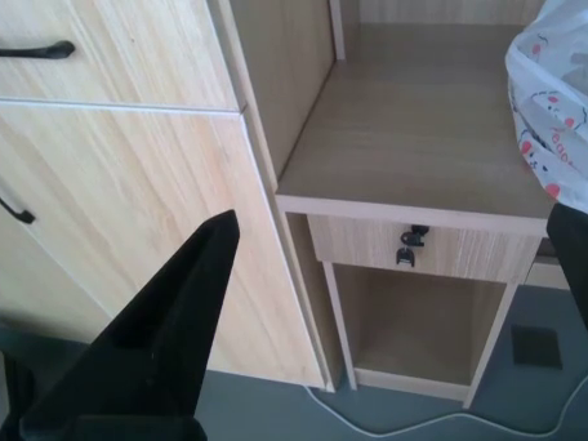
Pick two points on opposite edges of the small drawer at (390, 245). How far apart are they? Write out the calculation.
True size ≈ 28.8 cm
Opposite edges: (313, 237), (532, 260)
Apparent size = sqrt((532 - 313)^2 + (260 - 237)^2) = 220 px
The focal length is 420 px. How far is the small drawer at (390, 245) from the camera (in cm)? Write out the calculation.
Depth = focal length * true size / apparent size = 420 * 28.8 / 220 = 55.0 cm
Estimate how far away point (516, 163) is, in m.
0.523
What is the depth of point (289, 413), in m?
1.021
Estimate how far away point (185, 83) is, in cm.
41.2
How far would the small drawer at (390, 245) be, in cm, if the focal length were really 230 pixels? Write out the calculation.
Depth = focal length * true size / apparent size = 230 * 28.8 / 220 = 30.1 cm
